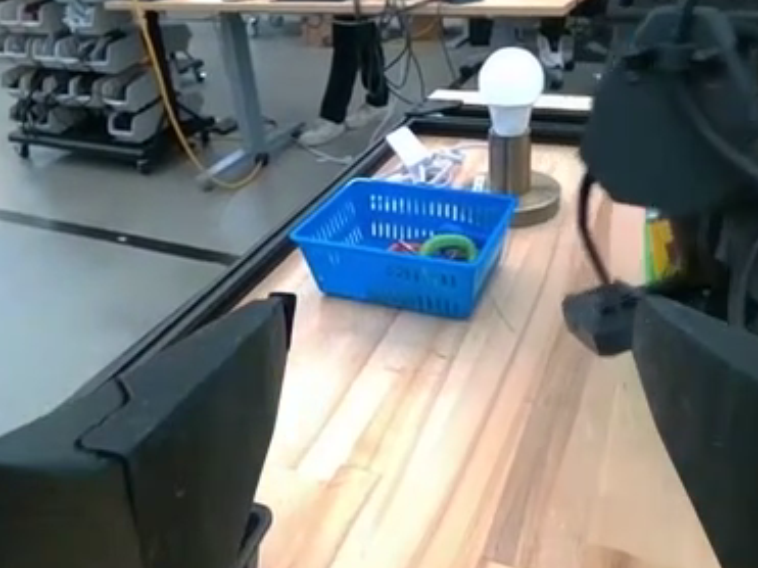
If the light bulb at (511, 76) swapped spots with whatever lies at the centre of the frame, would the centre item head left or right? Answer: right
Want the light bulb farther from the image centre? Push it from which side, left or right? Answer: left
